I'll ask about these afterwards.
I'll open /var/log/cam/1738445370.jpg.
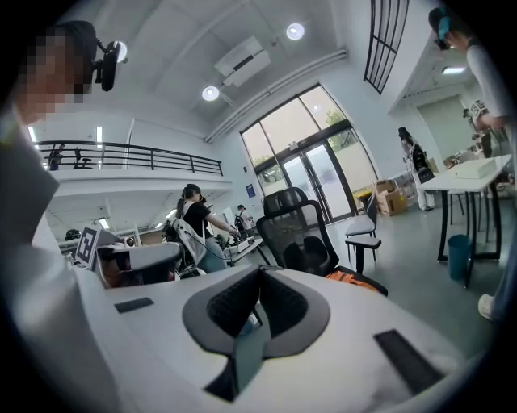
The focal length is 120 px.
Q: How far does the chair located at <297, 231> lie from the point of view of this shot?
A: 0.90m
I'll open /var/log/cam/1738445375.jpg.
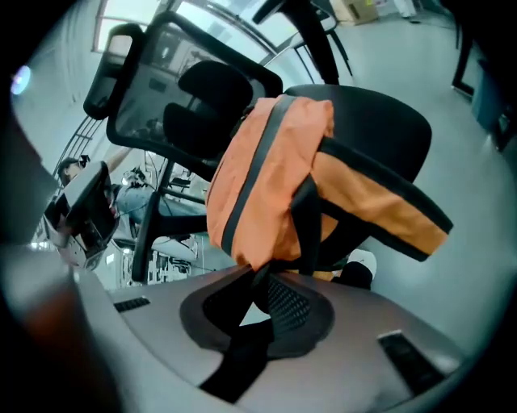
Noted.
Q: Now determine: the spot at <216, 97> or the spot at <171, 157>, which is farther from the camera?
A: The spot at <171, 157>
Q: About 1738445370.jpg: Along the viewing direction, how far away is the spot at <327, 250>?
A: 0.82m
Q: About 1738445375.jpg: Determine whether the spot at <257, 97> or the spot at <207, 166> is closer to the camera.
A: The spot at <257, 97>
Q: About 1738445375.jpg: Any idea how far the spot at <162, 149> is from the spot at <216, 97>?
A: 0.27m
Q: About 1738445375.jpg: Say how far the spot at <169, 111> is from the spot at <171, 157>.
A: 0.16m
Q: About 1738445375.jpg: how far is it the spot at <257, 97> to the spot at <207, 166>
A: 0.33m
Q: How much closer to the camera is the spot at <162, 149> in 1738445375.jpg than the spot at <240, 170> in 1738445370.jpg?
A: 4.15m
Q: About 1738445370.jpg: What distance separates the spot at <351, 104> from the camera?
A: 2.51m
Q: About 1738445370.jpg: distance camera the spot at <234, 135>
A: 4.60m
